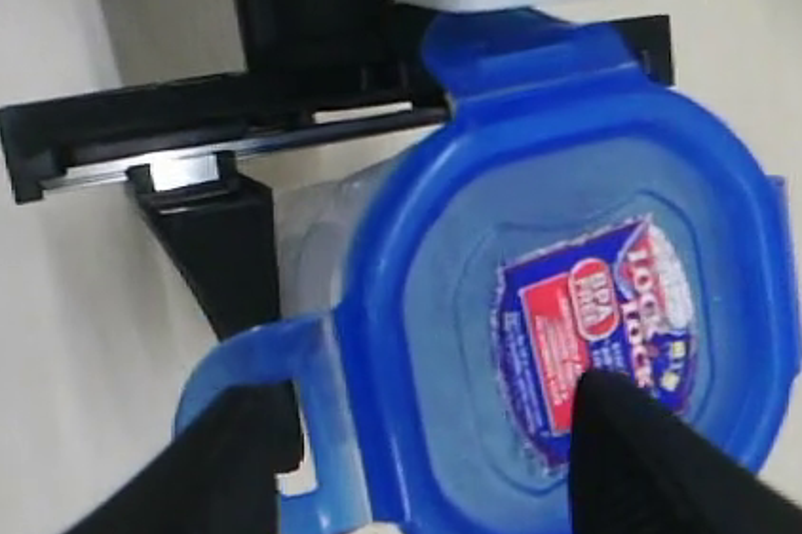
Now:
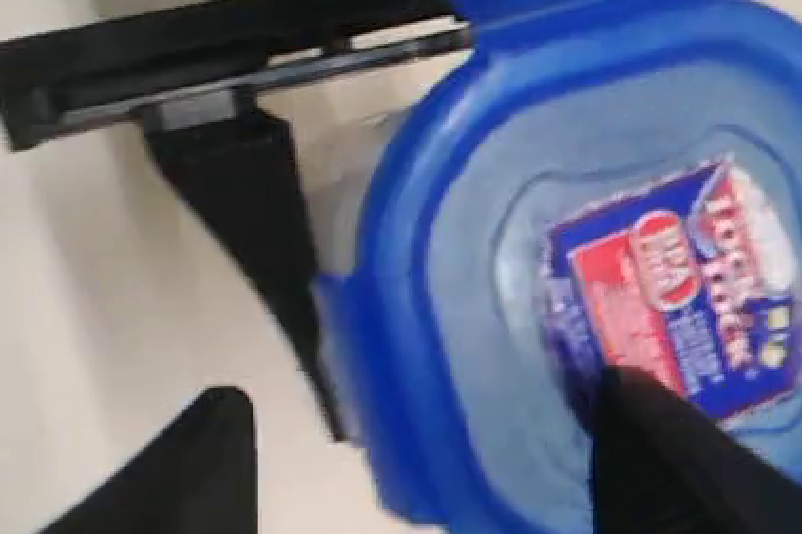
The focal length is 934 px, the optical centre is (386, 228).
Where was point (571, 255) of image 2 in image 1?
[520, 292]
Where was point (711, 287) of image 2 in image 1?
[628, 323]
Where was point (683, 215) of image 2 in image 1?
[609, 263]
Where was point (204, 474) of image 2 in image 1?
on the gripper
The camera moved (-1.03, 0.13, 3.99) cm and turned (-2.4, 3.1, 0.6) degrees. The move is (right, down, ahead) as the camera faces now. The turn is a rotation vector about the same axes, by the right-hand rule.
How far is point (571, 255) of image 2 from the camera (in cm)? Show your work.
In image 1: (520, 292)
Lens distortion: small
Without the rotation = (520, 292) rotated by (2.4, -3.1, -0.6) degrees = (469, 251)
Shift in x = 469 - 571 = -102 px
Pixels from centre = 469 - 386 = 83 px
Depth = (focal length × move right - pixels from centre × move ahead) / shift = (934 × (-1.03) - 83 × 3.99) / (-102) = (-962.02 - 331.17) / (-102) = -1293.19 / (-102) = 12.7 cm
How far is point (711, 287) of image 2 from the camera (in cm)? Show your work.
In image 1: (628, 323)
Lens distortion: small
Without the rotation = (628, 323) rotated by (2.4, -3.1, -0.6) degrees = (575, 280)
Shift in x = 575 - 711 = -136 px
Pixels from centre = 575 - 386 = 189 px
Depth = (focal length × move right - pixels from centre × move ahead) / shift = (934 × (-1.03) - 189 × 3.99) / (-136) = (-962.02 - 754.11) / (-136) = -1716.13 / (-136) = 12.6 cm
